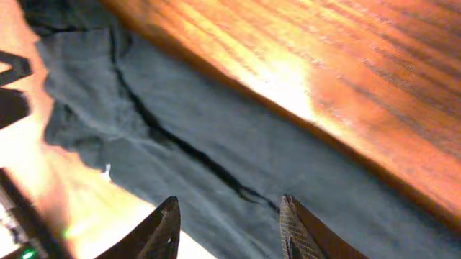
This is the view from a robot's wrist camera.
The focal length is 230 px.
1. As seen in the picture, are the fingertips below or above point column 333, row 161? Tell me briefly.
The fingertips appear below point column 333, row 161 in the picture.
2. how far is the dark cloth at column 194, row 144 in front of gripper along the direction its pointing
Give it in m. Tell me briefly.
Approximately 0.09m.
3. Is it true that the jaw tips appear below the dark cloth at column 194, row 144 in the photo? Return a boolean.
True.
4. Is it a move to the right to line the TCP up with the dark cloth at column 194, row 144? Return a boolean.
false
